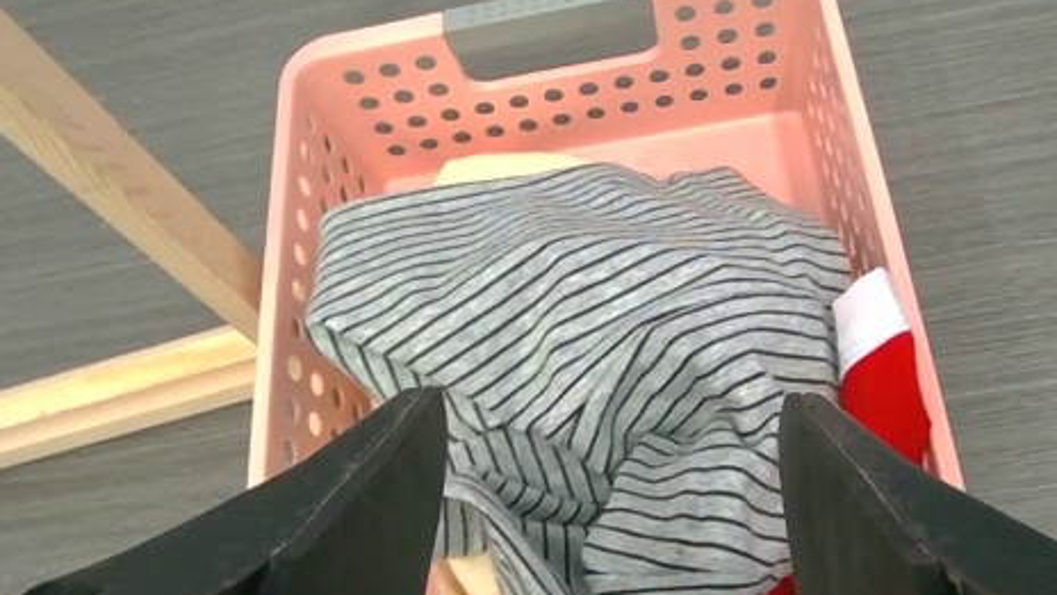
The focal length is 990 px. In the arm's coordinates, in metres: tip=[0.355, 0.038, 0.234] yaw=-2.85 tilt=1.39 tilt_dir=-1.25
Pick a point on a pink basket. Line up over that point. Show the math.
Pink basket: at (552, 55)
Where the gripper would land: (688, 581)
Gap right in the image ≈ -0.051 m
Gap up in the image ≈ 0.217 m
Image right, in the arm's axes = (cos(yaw), sin(yaw)) = (cos(-2.85), sin(-2.85)) = (-0.958, -0.287)
Image up, in the arm's axes = (-sin(yaw), cos(yaw)) = (0.287, -0.958)
Move = gap right × image right + gap up × image up = -0.051 × (-0.958, -0.287) + 0.217 × (0.287, -0.958) = (0.111, -0.193) m
New position = tip + move = (0.355, 0.038) + (0.111, -0.193) = (0.466, -0.155) m
Length of the move = √(0.111² + (-0.193)²) = 0.223 m
Lined up before moving (within 0.02 m)? 0.223 ≥ 0.02, so no
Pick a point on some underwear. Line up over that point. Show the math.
Underwear: at (584, 331)
Where the gripper would land: (688, 581)
Gap right in the image ≈ -0.027 m
Gap up in the image ≈ 0.072 m
Image right, in the arm's axes = (cos(yaw), sin(yaw)) = (cos(-2.85), sin(-2.85)) = (-0.958, -0.287)
Image up, in the arm's axes = (-sin(yaw), cos(yaw)) = (0.287, -0.958)
Move = gap right × image right + gap up × image up = -0.027 × (-0.958, -0.287) + 0.072 × (0.287, -0.958) = (0.047, -0.061) m
New position = tip + move = (0.355, 0.038) + (0.047, -0.061) = (0.402, -0.023) m
Length of the move = √(0.047² + (-0.061)²) = 0.077 m
Lined up before moving (within 0.02 m)? 0.077 ≥ 0.02, so no
